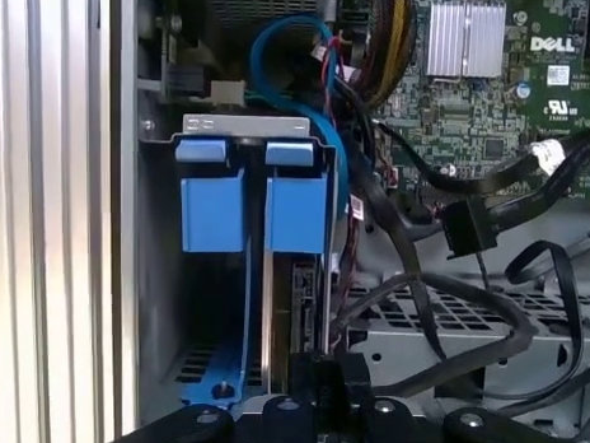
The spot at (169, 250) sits 22.0 centimeters from the camera.
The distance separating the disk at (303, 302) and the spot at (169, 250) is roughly 7.0 centimeters.
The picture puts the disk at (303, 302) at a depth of 18.6 centimeters.
